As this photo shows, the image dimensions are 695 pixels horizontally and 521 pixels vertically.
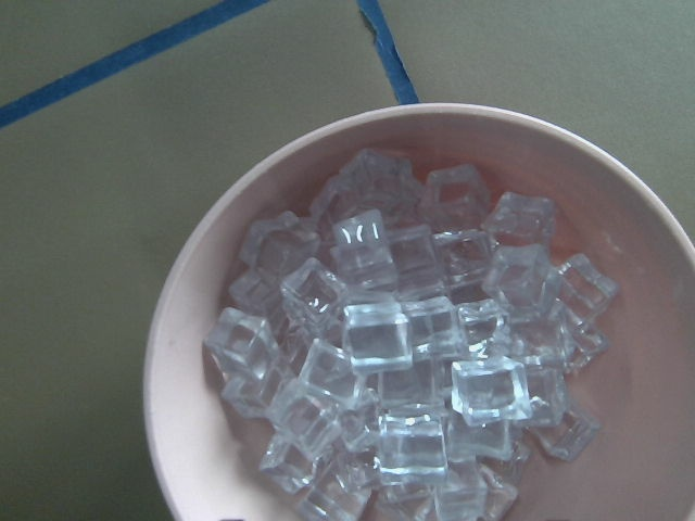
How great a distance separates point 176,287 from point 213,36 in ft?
0.510

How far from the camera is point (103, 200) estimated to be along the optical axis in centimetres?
27.1

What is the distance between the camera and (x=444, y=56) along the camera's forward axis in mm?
260

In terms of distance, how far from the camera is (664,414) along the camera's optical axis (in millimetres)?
198

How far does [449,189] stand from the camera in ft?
0.710

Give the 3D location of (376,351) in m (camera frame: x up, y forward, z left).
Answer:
(-0.035, 0.191, -0.010)

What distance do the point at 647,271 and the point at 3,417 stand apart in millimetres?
331

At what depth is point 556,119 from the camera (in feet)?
0.853

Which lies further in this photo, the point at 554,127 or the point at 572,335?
the point at 572,335

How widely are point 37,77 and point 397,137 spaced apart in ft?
0.685

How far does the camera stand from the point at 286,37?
0.262 m

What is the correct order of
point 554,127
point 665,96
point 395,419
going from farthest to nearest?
point 665,96 > point 395,419 > point 554,127

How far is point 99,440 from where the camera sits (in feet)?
0.918

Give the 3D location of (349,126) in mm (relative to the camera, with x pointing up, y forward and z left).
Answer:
(44, 166, 0)

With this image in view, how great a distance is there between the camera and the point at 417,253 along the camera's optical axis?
0.700ft

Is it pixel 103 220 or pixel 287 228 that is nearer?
pixel 287 228

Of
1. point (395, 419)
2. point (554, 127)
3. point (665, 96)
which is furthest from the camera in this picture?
point (665, 96)

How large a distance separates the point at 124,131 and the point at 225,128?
5.5 cm

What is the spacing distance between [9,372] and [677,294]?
0.327m

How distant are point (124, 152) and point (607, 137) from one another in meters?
0.254

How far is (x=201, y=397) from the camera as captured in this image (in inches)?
8.23

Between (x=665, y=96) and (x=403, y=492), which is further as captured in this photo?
(x=665, y=96)

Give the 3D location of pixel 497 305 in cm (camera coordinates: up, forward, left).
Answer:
(-1.9, 20.6, -6.1)
